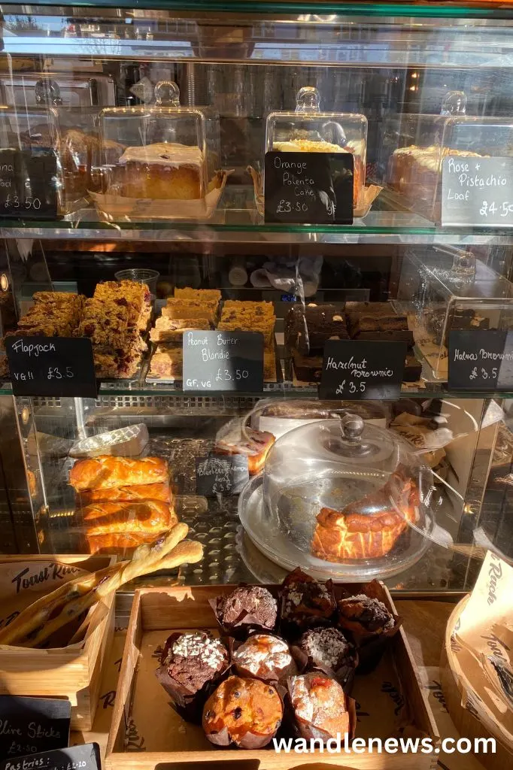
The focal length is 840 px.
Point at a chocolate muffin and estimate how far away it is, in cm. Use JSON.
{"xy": [192, 670], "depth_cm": 106.3}
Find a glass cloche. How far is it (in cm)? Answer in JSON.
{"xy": [341, 501], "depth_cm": 134.8}
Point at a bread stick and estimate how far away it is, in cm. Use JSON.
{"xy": [113, 585], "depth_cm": 113.4}
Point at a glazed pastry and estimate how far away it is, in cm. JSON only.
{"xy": [367, 522], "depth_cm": 129.0}
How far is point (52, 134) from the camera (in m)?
1.14
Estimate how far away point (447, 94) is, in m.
1.22
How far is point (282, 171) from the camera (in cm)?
105.6
